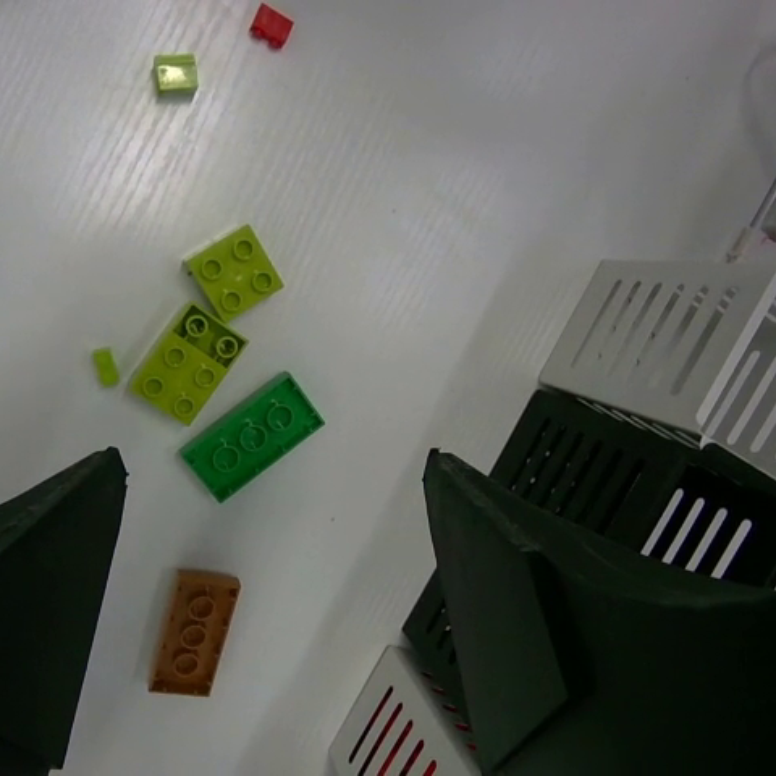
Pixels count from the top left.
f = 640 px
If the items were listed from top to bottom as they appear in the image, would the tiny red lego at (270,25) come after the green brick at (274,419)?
no
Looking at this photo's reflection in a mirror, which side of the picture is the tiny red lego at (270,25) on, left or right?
right
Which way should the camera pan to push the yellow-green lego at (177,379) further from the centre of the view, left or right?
right
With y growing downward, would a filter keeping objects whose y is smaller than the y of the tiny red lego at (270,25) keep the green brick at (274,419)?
no
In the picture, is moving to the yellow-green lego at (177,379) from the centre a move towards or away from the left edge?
towards
